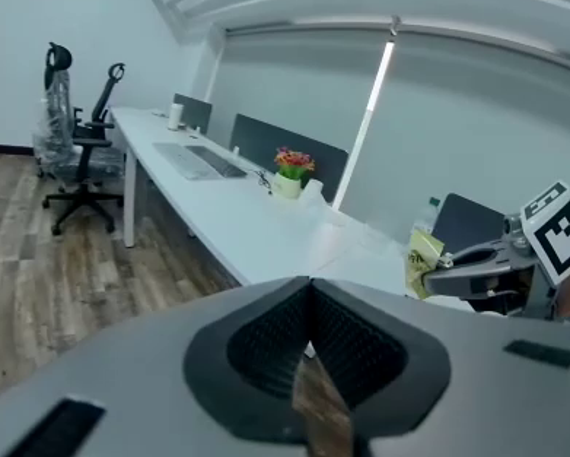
what is distance between point [321, 191] and point [191, 184]
I need it in millimetres. A rough figure will do. Number only.
523

What distance is point [321, 191] from the camera at, in millimetres? A rough figure will do. Number only.
934

Can you tell how far point [139, 206] is from the camera, in millimetres? A rough figure will do. Number only.
1817

What is the depth value of point [191, 184], in millimetres? A rough figure will do. Number only.
734

